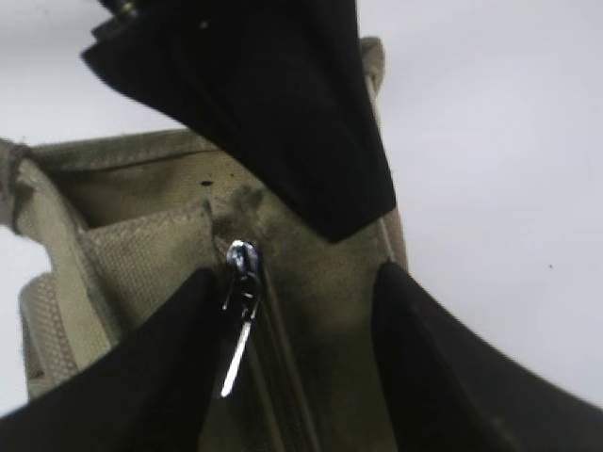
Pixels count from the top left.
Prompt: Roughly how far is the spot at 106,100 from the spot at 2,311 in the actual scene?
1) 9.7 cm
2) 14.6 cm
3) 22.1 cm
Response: 2) 14.6 cm

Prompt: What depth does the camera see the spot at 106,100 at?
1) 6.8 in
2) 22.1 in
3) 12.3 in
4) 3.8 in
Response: 3) 12.3 in

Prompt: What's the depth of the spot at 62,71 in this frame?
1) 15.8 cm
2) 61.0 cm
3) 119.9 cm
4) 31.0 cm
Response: 4) 31.0 cm

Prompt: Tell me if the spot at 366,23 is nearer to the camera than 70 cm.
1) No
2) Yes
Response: 2) Yes

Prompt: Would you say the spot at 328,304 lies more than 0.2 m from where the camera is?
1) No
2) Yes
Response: 1) No

